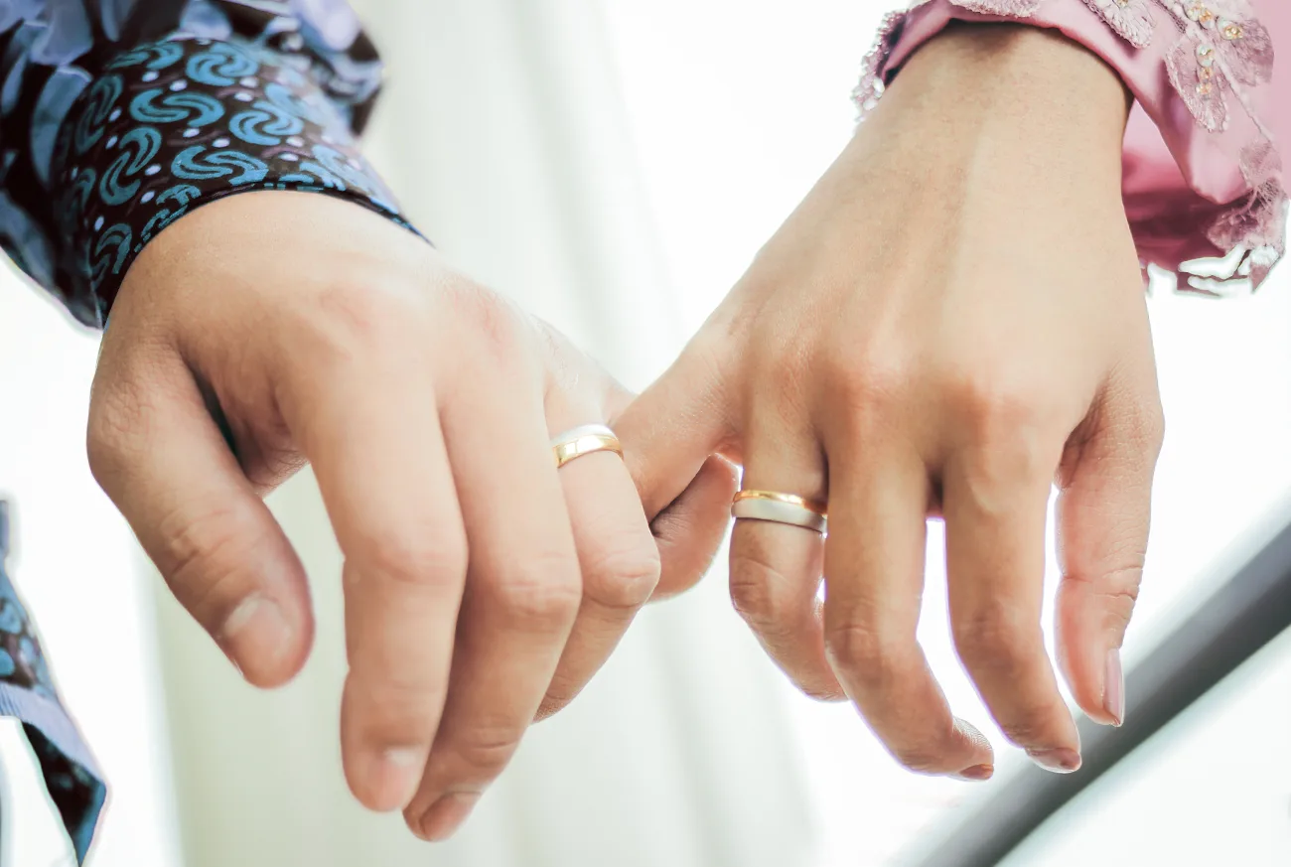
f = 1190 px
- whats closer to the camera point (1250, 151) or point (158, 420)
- point (158, 420)
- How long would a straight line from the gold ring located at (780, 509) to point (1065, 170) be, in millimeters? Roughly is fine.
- 86 mm
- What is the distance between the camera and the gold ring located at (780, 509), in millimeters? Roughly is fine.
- 230 mm
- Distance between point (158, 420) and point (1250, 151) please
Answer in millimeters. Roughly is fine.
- 234 mm
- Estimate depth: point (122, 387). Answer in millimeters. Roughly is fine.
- 206 mm
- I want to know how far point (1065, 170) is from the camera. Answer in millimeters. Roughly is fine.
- 232 mm
